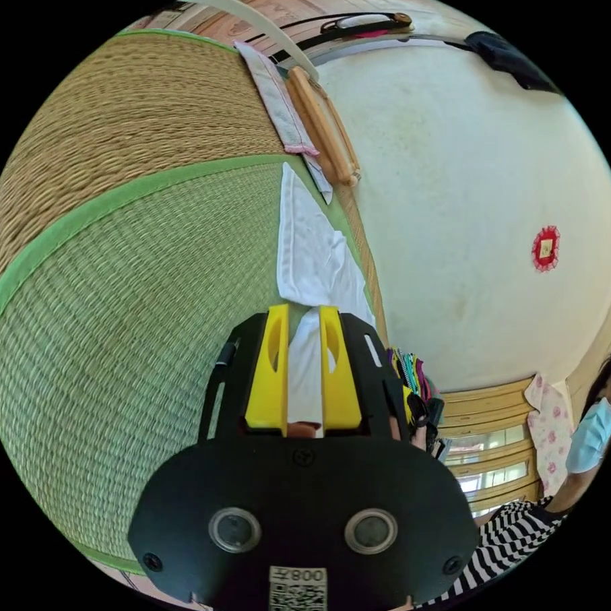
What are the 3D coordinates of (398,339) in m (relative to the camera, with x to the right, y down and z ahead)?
(0.870, 0.306, 1.628)

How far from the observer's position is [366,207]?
1.05 metres

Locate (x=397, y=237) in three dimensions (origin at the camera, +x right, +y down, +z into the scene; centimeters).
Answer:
(59.0, -44.3, 110.0)

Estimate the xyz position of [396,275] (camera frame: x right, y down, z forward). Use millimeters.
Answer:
(659, -225, 1276)

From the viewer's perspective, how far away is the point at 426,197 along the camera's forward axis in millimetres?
869

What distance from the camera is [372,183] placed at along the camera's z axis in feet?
3.07

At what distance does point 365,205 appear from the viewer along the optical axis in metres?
1.04

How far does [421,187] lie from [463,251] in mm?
509

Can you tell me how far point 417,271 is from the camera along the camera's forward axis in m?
1.20

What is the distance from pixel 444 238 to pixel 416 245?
193 mm

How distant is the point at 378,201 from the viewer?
39.19 inches

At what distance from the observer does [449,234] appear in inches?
37.13

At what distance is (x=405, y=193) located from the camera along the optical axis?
0.90m

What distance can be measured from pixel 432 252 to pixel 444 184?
0.45 metres

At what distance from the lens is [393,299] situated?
1415 millimetres
